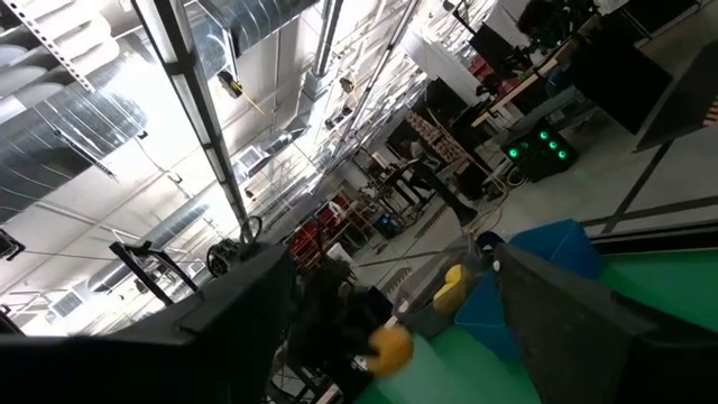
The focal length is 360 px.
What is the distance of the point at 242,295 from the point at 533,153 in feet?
12.05

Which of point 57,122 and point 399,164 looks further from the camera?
point 399,164

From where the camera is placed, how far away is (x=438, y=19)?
474.1 cm

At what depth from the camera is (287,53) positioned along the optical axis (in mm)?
4099

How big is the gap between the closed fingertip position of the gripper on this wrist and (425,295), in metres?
0.64

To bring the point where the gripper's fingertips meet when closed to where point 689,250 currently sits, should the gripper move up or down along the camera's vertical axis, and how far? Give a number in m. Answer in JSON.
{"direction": "down", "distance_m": 0.035}

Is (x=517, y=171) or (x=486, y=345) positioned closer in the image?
(x=486, y=345)

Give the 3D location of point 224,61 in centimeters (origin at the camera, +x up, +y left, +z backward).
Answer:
(109.8, 104.9, -286.1)

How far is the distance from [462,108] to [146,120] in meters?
2.95

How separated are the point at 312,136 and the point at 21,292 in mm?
3552

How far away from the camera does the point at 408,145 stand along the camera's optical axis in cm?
440.5

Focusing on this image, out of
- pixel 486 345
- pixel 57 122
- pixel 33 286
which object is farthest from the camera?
pixel 33 286

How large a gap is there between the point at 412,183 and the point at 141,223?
11.221 ft

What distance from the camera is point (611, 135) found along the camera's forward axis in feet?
9.80

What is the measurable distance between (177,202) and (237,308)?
513.5cm

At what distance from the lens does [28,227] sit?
124.12 inches

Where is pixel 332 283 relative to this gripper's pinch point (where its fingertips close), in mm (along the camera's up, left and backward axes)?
(-98, 46, -405)

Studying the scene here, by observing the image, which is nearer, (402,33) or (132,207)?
(132,207)

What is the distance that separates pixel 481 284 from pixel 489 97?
11.642 feet

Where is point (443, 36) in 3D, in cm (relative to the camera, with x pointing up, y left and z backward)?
(214.0, -112.2, -473.7)

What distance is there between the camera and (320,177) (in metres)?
4.98

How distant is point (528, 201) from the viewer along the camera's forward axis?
10.742 feet

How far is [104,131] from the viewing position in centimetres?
245.5

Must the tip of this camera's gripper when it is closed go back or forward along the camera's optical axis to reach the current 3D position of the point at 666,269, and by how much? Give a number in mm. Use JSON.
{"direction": "forward", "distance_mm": 273}

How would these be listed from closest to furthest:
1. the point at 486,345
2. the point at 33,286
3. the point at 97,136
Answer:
the point at 486,345
the point at 97,136
the point at 33,286

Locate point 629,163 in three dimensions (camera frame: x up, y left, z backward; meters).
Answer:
(0.248, -1.826, -2.422)

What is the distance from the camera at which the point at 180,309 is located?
6.7cm
